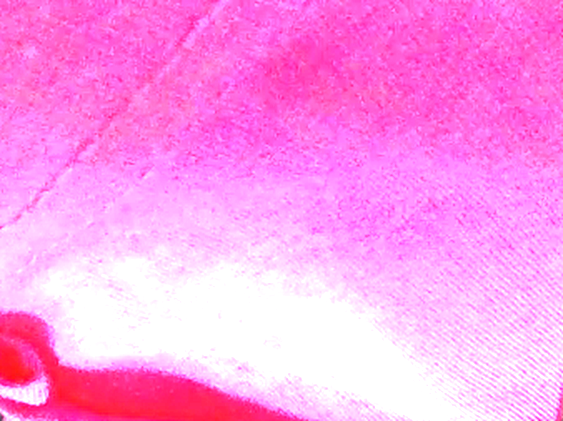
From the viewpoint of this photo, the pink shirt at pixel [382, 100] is 7.4 cm away.
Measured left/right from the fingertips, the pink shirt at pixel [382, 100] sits 1.2 cm to the right.
